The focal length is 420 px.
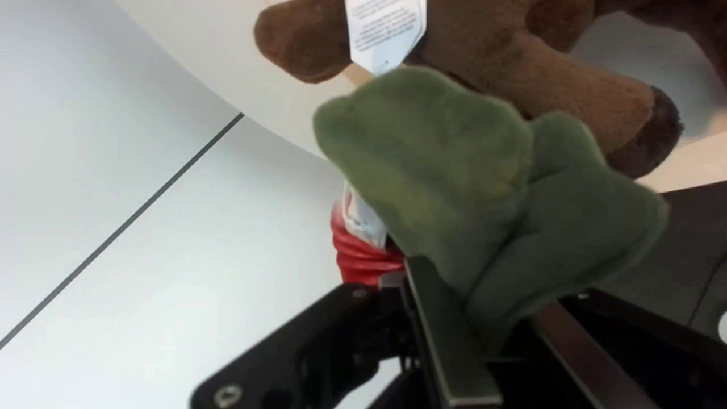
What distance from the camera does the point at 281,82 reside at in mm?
504

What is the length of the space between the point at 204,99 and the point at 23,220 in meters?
0.463

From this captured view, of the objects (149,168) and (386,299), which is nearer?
(386,299)

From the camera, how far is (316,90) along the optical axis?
477 mm

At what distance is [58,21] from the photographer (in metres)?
0.931

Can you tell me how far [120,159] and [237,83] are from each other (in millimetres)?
517

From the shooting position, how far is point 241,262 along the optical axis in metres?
0.972

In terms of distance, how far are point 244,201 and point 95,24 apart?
53.0 centimetres

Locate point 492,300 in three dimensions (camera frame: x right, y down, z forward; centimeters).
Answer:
(3.1, 2.3, 10.3)

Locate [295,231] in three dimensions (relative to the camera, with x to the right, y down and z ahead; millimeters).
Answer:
(-176, 62, 1046)

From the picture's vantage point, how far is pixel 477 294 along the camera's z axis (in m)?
0.106

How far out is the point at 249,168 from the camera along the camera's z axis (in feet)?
3.429

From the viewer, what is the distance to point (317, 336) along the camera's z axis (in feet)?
0.321

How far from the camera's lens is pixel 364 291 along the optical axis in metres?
0.118

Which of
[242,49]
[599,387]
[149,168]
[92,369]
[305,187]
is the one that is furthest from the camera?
[305,187]

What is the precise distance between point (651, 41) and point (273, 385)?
0.232m

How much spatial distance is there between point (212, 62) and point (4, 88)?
60.3cm

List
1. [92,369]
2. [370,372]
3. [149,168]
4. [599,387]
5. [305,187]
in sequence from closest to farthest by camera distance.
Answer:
[599,387] < [370,372] < [92,369] < [149,168] < [305,187]

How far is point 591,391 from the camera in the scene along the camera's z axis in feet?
0.245

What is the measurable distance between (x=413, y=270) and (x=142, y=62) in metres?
1.100

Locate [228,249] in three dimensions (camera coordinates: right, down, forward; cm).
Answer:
(-32.0, 10.0, 96.8)

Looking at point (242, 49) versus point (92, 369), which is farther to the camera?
point (92, 369)

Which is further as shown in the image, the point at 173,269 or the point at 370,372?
the point at 173,269
